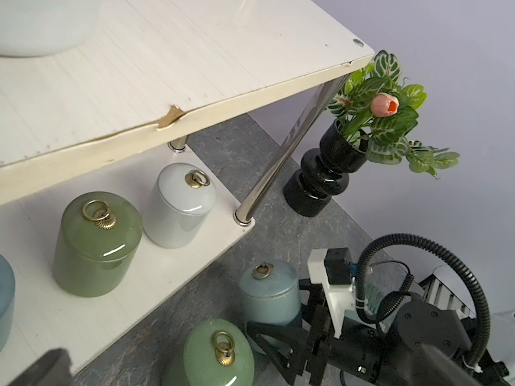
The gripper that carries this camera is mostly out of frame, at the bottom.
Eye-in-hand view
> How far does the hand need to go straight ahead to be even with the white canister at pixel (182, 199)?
10.8 inches
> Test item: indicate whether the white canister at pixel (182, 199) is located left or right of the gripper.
left
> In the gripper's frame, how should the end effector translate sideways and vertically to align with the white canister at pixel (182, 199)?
2.2 inches to the left, 4.6 inches down
